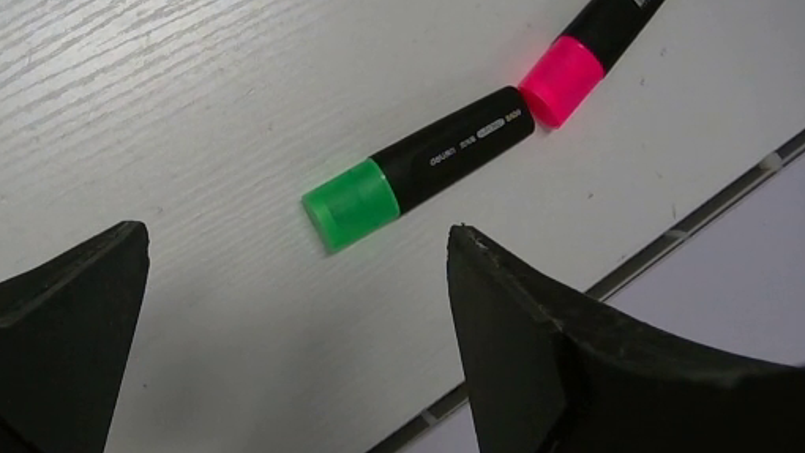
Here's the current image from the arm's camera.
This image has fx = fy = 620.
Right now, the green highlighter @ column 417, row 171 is 4 inches from the gripper tips.
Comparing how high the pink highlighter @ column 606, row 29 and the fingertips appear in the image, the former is higher.
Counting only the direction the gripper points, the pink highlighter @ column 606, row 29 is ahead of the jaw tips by 5 inches.
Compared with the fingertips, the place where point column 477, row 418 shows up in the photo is lower.
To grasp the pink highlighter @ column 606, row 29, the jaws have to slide right.
